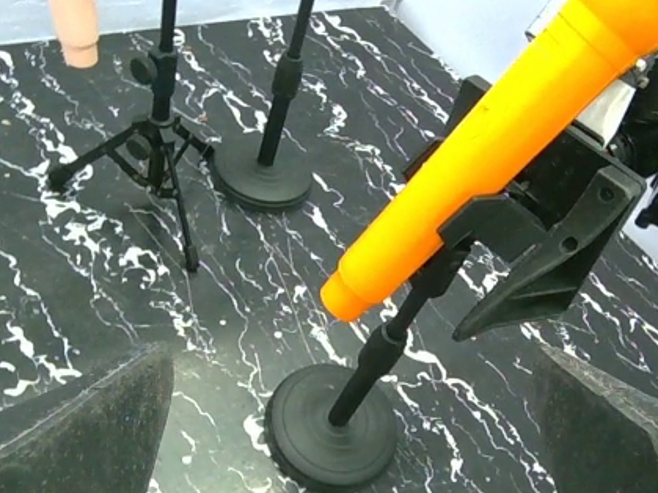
Q: the depth at the surface at <137, 261>? Answer in a sentence.
A: I'd say 55.2 cm.
Q: Am I right that the surface at <380, 76> is closer to the camera than the surface at <286, 197>, or not? True or false?
A: False.
Q: Which of the two, the surface at <226, 96> or the surface at <204, 476>, is further from the camera? Answer in a sentence.
A: The surface at <226, 96> is the more distant one.
Q: Distance, the surface at <380, 76> to the surface at <286, 197>? Answer in a sentence.
A: They're about 31.7 cm apart.
Q: What's the camera depth reading for the surface at <217, 87>? Answer in a sentence.
A: It's roughly 74.6 cm from the lens.
